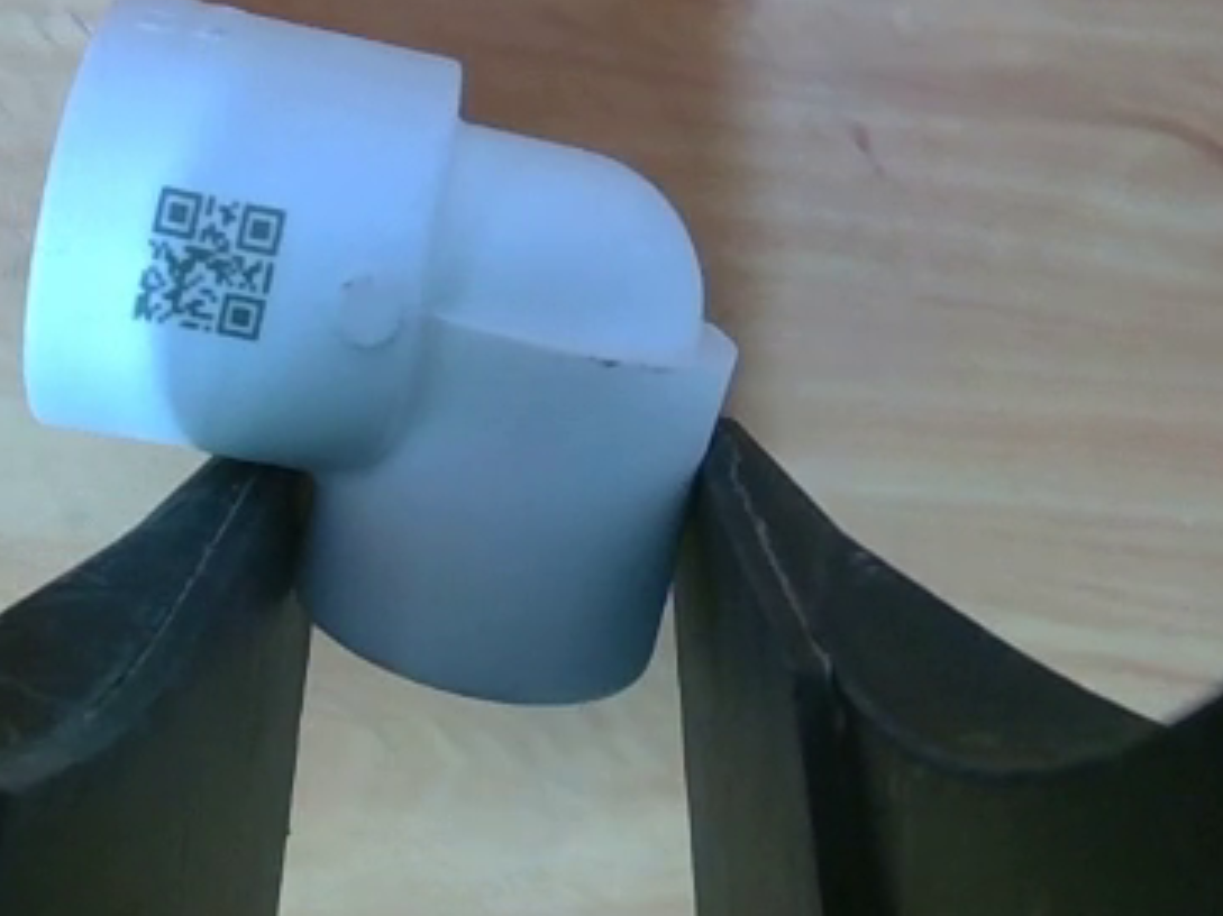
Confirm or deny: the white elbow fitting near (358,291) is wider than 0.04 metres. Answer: yes
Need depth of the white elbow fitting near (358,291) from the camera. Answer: Close to 10.9 centimetres.
